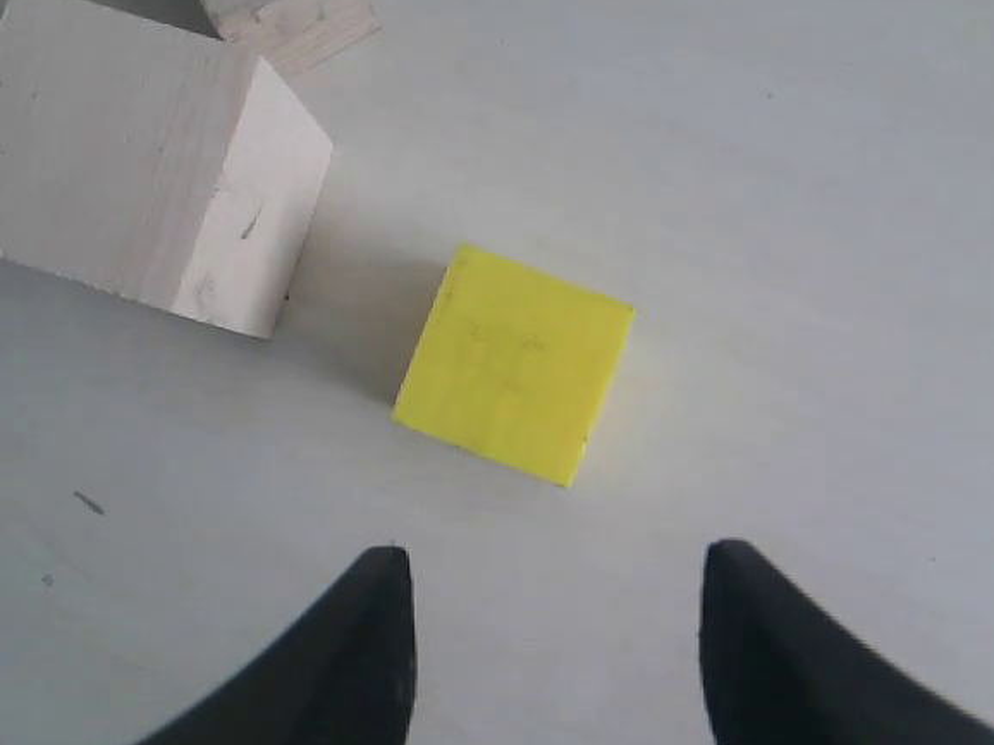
Q: How wide do my fingers need to spread to hold the yellow cube seen at (521, 348)?
A: approx. 6 cm
Q: Camera-to-yellow cube seen at (521, 348) range?
A: approx. 26 cm
Q: What's the depth to the large pale wood cube seen at (165, 162)?
A: approx. 25 cm
